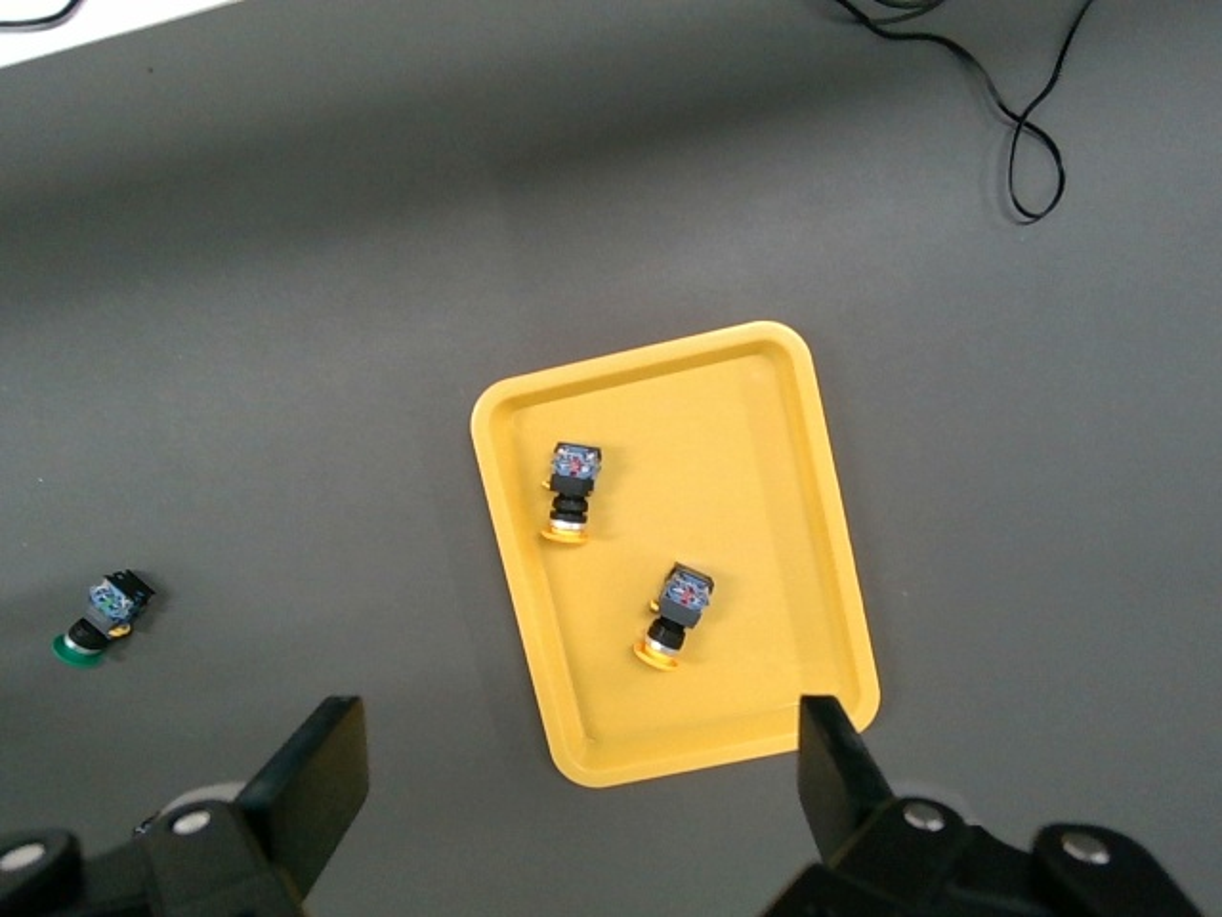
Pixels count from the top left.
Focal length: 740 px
How wide does the yellow tray measure?
10.4 inches

